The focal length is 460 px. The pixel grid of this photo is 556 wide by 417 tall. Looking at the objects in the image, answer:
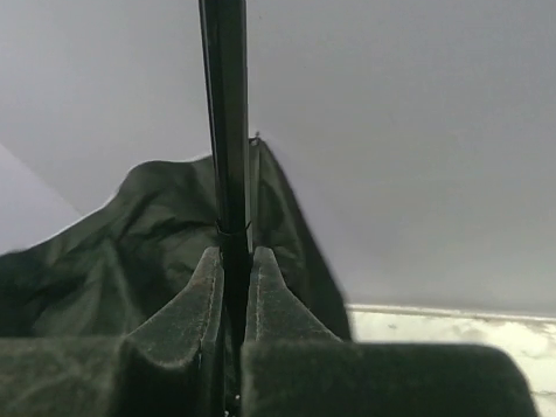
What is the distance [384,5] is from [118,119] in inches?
16.08

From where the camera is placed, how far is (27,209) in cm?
80.6

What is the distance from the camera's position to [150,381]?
0.043 metres

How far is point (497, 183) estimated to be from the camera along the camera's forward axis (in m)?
0.474

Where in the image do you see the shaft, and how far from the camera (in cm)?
[217,57], 8.2 cm

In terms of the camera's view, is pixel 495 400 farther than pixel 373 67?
No

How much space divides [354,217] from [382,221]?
37 millimetres

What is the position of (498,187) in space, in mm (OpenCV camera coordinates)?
(226, -22, 475)

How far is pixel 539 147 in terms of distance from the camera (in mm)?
425

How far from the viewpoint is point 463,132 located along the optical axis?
0.444 metres

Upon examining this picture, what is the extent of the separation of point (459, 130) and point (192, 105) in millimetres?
308

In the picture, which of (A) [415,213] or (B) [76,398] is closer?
(B) [76,398]

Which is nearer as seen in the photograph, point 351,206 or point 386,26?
point 386,26

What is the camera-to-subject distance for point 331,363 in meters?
0.033

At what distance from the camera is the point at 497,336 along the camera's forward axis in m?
0.593

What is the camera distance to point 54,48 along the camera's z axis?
0.572m

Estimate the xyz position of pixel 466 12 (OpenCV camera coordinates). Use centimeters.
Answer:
(14.8, -15.5, 36.0)

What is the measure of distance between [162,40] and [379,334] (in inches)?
19.59
